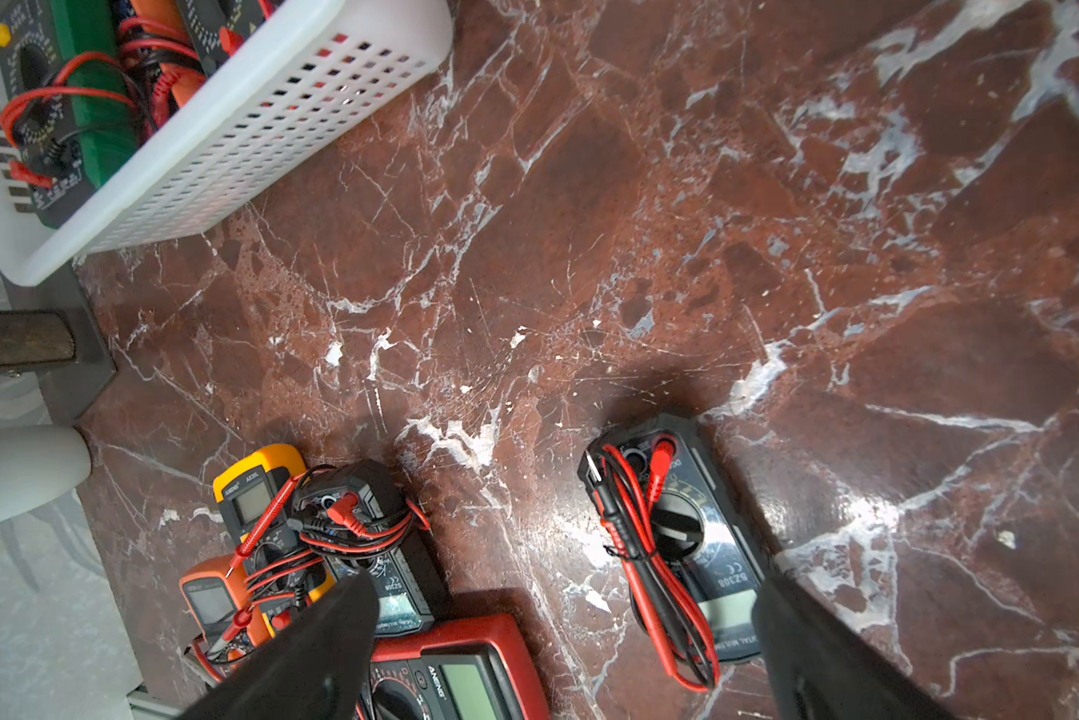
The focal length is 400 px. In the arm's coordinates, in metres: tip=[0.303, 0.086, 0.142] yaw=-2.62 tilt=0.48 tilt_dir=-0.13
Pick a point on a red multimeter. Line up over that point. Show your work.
Red multimeter: at (461, 671)
Where the gripper would land: (651, 436)
Offset right in the picture ≈ -0.114 m
Offset up in the picture ≈ -0.165 m
Picture right, in the arm's axes = (cos(yaw), sin(yaw)) = (cos(-2.62), sin(-2.62)) = (-0.867, -0.498)
Picture up, in the arm's axes = (-sin(yaw), cos(yaw)) = (0.498, -0.867)
Move = offset right * picture right + offset up * picture up = -0.114 * (-0.867, -0.498) + (-0.165) * (0.498, -0.867) = (0.017, 0.200) m
Goal = tip + move = (0.303, 0.086) + (0.017, 0.200) = (0.320, 0.286) m
Length of the move = sqrt(0.017^2 + 0.200^2) = 0.201 m
Lined up before the move (within 0.02 m)? 0.201 >= 0.02, so no
